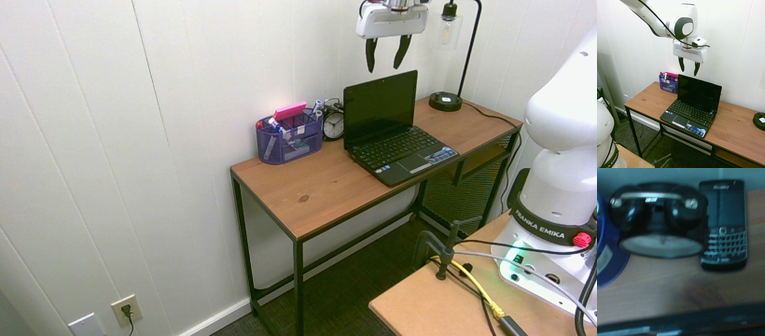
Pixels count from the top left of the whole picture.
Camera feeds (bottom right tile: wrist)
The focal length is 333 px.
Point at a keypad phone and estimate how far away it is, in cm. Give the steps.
Position in the image: (723, 221)
Edges: (722, 179), (724, 268)
Apparent size = sqrt((724 - 722)^2 + (268 - 179)^2) = 89 px
Real size ≈ 10.9 cm
Distance from the camera = focal length * real size / apparent size = 333 * 10.9 / 89 = 40.8 cm
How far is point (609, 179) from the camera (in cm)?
38.6
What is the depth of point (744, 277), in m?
0.402
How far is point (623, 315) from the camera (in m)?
0.399
